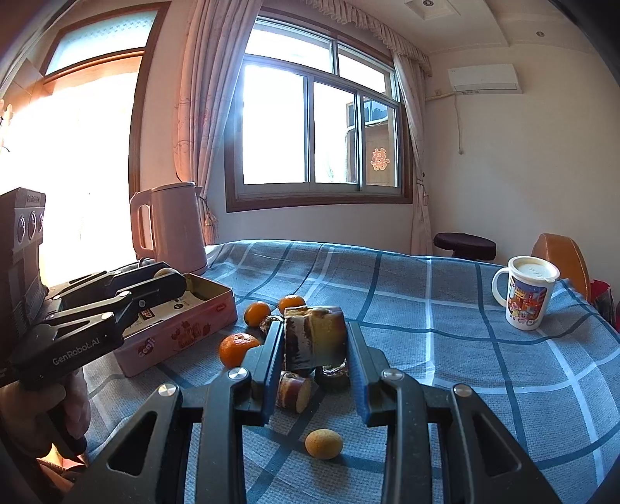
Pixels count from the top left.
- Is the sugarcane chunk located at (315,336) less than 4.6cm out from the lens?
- no
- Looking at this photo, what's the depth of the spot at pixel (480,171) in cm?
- 179.0cm
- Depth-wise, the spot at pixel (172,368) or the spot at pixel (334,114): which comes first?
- the spot at pixel (172,368)
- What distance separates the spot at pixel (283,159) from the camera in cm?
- 148.2cm
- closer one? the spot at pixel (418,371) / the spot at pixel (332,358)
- the spot at pixel (332,358)
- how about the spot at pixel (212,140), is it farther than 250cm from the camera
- no
